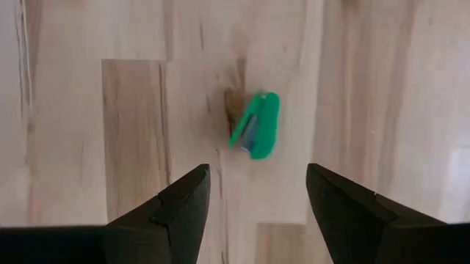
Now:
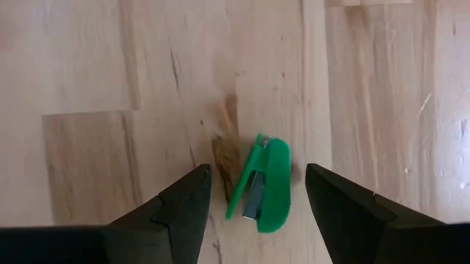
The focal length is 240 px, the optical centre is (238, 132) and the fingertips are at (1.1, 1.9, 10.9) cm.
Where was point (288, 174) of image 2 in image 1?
[277, 119]
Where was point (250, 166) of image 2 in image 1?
[249, 112]
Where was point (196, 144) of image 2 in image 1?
[212, 94]
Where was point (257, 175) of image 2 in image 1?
[253, 117]
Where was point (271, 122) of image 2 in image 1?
[270, 82]
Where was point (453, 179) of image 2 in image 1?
[409, 144]
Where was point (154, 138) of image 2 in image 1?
[181, 86]
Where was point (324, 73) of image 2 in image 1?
[317, 47]
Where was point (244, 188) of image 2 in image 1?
[243, 128]
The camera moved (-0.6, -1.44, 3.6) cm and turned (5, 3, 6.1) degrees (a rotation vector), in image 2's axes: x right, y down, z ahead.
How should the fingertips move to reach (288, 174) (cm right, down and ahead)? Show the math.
Same point in image 1: (277, 119)
Lens distortion: small
Without the rotation = (277, 119) rotated by (-5, -3, -6.1) degrees = (264, 137)
Disparity in y = 137 - 174 = -37 px
Pixels from centre = 137 - 132 = 5 px
Depth = (focal length · move down - pixels from centre · move ahead) / disparity = (240 · (-1.44) - 5 · 3.6) / (-37) = (-345.6 - 18) / (-37) = -363.6 / (-37) = 9.8 cm
Right of the camera = (x - centre x) · depth / focal length = (288 - 238) · 9.8 / 240 = 2.0 cm
Down from the camera = (y - centre y) · depth / focal length = (174 - 132) · 9.8 / 240 = 1.7 cm
From the fingertips = (right, down, depth) - fingertips = (2.0, 1.7, 9.8) - (1.1, 1.9, 10.9) = (0.9, -0.2, -1.1) cm
Would the fingertips close on that exact spot? yes
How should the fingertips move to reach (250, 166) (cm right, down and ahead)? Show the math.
Same point in image 1: (249, 112)
Lens distortion: small
Without the rotation = (249, 112) rotated by (-5, -3, -6.1) degrees = (235, 133)
Disparity in y = 133 - 166 = -33 px
Pixels from centre = 133 - 132 = 1 px
Depth = (focal length · move down - pixels from centre · move ahead) / disparity = (240 · (-1.44) - 1 · 3.6) / (-33) = (-345.6 - 3.6) / (-33) = -349.2 / (-33) = 10.6 cm
Right of the camera = (x - centre x) · depth / focal length = (250 - 238) · 10.6 / 240 = 0.5 cm
Down from the camera = (y - centre y) · depth / focal length = (166 - 132) · 10.6 / 240 = 1.5 cm
From the fingertips = (right, down, depth) - fingertips = (0.5, 1.5, 10.6) - (1.1, 1.9, 10.9) = (-0.6, -0.4, -0.3) cm
Would the fingertips close on that exact spot? yes
